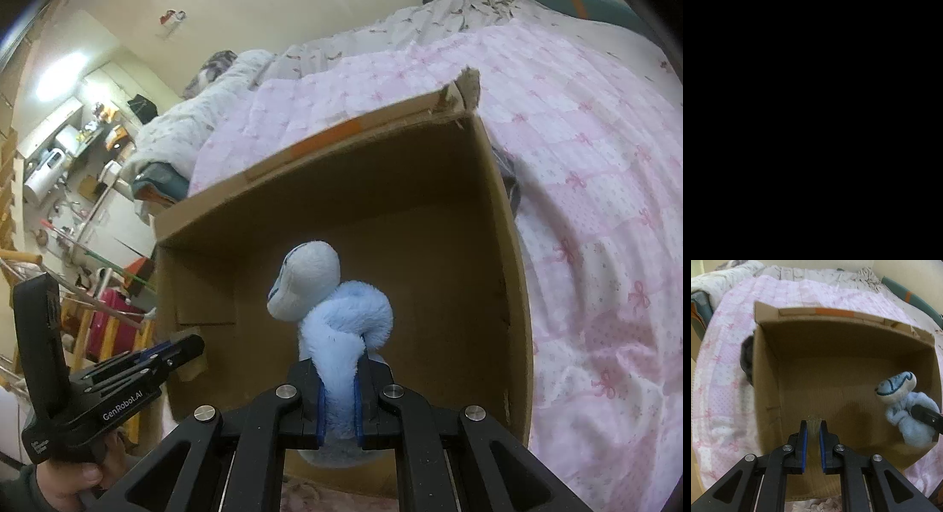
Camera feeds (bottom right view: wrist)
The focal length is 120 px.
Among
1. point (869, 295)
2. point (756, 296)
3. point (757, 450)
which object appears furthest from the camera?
point (869, 295)

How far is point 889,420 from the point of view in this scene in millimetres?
159

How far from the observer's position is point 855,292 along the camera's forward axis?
579mm

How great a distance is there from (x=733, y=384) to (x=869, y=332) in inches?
10.18

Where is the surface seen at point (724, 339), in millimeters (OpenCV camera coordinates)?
(-245, -128, 242)

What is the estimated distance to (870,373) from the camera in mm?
217

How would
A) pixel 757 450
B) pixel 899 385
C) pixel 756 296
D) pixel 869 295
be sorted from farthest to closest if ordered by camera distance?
pixel 869 295 > pixel 756 296 > pixel 757 450 > pixel 899 385

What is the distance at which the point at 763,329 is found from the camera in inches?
4.03

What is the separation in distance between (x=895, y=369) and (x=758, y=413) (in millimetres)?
268

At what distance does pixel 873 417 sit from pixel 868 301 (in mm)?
649

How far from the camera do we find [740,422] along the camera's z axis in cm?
18.7

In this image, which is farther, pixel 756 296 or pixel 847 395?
pixel 756 296

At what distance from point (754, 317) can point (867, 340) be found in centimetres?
13.9

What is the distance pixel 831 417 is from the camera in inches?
7.71

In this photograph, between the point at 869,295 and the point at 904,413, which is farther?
the point at 869,295

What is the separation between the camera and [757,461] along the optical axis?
0.188 feet

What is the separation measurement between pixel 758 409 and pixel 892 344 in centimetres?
19.4

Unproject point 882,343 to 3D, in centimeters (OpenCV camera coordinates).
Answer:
(9.7, -6.3, 15.5)

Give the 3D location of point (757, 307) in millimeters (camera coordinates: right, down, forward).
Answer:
(-59, -80, 95)

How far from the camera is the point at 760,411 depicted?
0.092 metres

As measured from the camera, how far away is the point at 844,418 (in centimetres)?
19.8

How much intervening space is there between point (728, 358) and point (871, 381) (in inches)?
12.72

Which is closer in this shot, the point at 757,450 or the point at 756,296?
the point at 757,450
